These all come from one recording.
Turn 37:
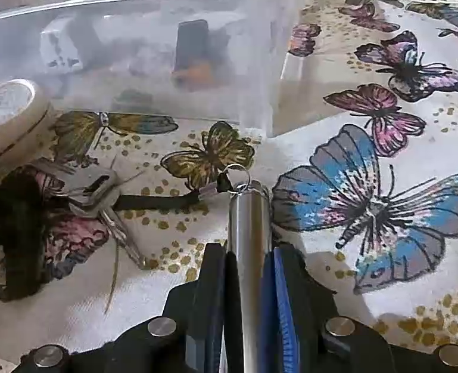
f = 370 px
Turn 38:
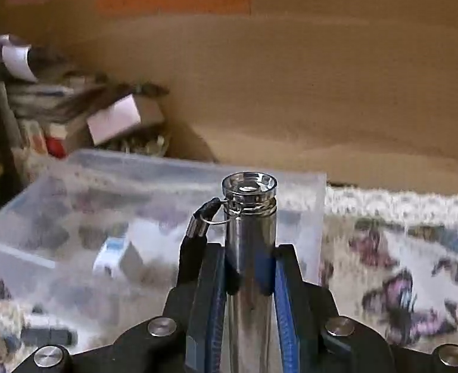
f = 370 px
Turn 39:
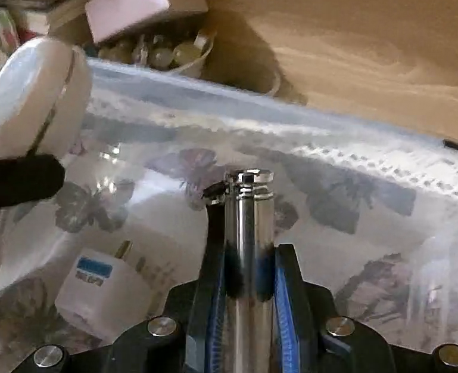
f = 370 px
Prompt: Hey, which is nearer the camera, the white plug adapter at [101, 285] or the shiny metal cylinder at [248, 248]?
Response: the shiny metal cylinder

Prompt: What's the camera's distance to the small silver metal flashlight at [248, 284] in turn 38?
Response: 0.113 meters

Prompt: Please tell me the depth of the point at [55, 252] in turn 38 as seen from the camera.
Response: 0.336 meters

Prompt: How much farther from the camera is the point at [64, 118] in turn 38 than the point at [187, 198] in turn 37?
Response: 0.241 meters

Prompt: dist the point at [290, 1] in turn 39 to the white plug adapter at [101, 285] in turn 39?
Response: 0.245 meters

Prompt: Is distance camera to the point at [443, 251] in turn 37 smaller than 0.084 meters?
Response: nope

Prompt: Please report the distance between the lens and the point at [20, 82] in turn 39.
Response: 0.124 meters

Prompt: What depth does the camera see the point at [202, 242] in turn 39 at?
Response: 0.201 meters

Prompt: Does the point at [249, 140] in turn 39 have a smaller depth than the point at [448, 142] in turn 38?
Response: yep

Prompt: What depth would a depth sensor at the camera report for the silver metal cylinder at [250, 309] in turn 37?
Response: 0.101 meters

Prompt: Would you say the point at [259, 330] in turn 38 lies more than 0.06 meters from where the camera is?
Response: yep

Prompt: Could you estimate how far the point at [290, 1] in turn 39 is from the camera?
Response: 0.263 meters

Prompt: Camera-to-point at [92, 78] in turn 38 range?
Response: 0.447 meters

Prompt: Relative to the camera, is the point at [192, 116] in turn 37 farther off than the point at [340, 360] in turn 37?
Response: yep

